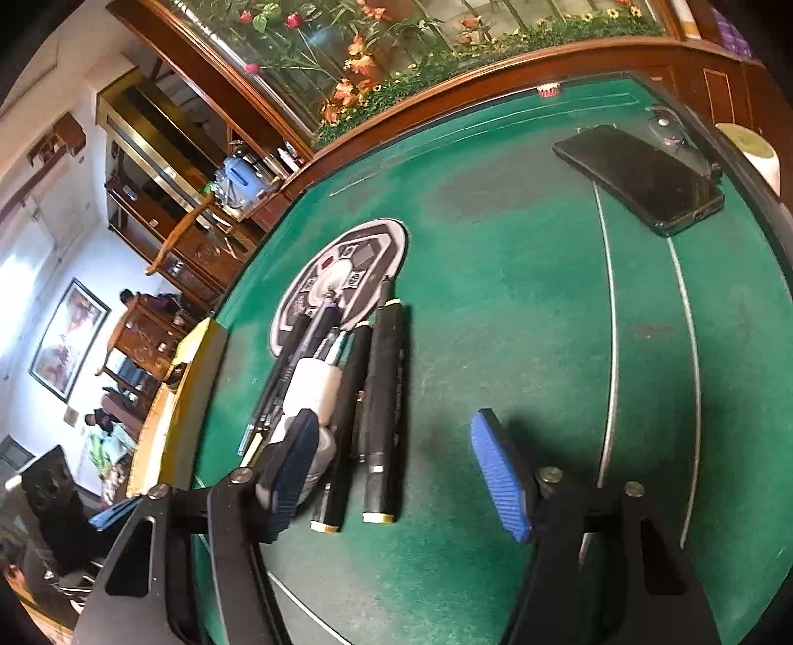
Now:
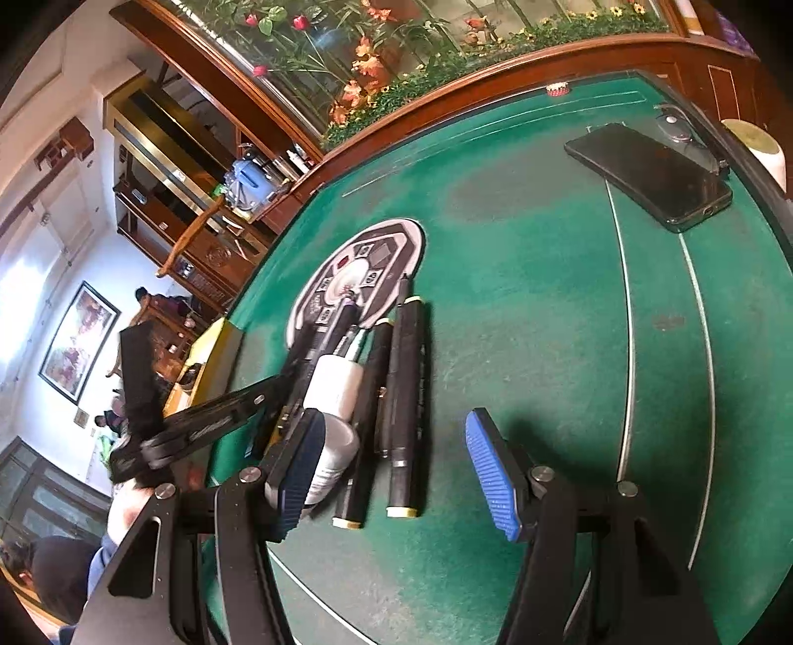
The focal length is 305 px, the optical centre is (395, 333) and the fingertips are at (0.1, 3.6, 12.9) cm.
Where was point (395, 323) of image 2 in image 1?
[375, 326]
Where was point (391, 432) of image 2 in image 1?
[368, 437]
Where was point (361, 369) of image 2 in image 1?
[340, 373]
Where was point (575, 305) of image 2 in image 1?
[556, 310]
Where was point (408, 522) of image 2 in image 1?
[384, 528]
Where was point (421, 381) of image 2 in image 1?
[398, 386]
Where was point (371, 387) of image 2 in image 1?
[349, 391]
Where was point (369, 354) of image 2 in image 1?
[348, 357]
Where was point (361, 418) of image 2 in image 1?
[338, 422]
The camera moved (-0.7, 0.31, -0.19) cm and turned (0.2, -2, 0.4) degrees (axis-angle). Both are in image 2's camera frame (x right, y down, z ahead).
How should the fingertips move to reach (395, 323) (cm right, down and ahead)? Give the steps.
Same point in image 1: (375, 326)
Lens distortion: small
With the camera's turn undone = (375, 326) rotated by (-0.2, 2, -0.4) degrees = (386, 327)
Shift in x = 386 - 395 = -9 px, too small to triangulate
Depth ~ 21.9 cm
Right of the camera = (x - centre x) * depth / focal length = (395 - 395) * 21.9 / 305 = 0.0 cm
Down from the camera = (y - centre y) * depth / focal length = (323 - 333) * 21.9 / 305 = -0.7 cm
Offset = (right, down, depth) - fingertips = (0.0, -0.7, 21.9) - (0.1, 3.6, 12.9) = (-0.1, -4.3, 9.0) cm
If I closed now, would that point be between the fingertips? no
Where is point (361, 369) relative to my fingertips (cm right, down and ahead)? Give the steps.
Same point in image 1: (340, 373)
Lens distortion: too large to triangulate
Depth ~ 20.4 cm
Right of the camera = (x - centre x) * depth / focal length = (361 - 395) * 20.4 / 305 = -2.3 cm
Down from the camera = (y - centre y) * depth / focal length = (369 - 333) * 20.4 / 305 = 2.4 cm
Offset = (right, down, depth) - fingertips = (-2.3, 2.4, 20.4) - (0.1, 3.6, 12.9) = (-2.4, -1.2, 7.5) cm
If I closed now, would that point be between the fingertips? no
